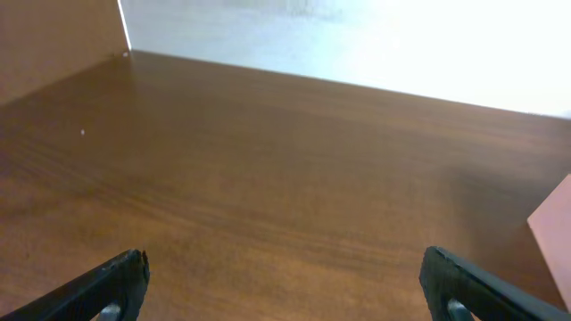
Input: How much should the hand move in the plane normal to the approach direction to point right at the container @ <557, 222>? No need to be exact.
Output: It's 27 cm right and 11 cm down in the gripper's frame.
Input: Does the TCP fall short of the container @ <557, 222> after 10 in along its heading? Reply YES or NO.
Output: NO
